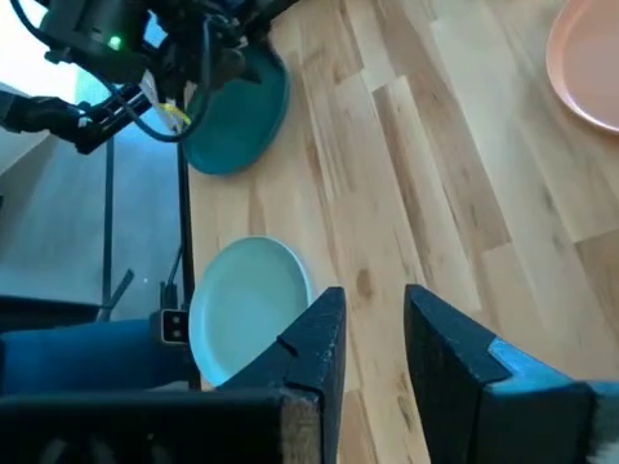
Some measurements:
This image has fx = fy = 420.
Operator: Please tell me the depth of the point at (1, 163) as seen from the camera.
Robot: About 3.34 m
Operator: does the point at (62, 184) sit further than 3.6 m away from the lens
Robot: Nope
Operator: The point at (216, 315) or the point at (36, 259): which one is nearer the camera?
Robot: The point at (216, 315)
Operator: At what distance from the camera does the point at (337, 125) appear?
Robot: About 0.52 m
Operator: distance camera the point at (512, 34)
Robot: About 0.42 m
